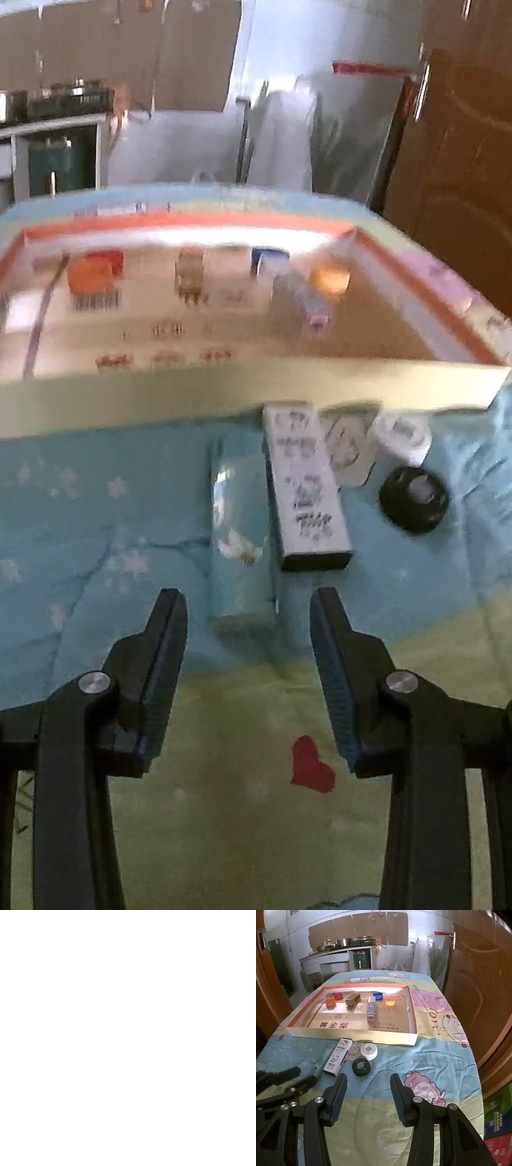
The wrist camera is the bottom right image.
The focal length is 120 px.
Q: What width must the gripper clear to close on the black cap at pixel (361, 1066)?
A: 2.9 centimeters
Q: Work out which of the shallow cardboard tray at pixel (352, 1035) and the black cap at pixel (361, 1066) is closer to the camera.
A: the black cap
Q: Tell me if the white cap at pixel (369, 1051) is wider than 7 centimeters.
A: no
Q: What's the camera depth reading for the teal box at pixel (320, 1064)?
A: 20.5 centimeters
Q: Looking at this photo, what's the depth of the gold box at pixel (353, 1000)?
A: 31.5 centimeters
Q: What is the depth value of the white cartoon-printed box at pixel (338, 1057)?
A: 21.1 centimeters
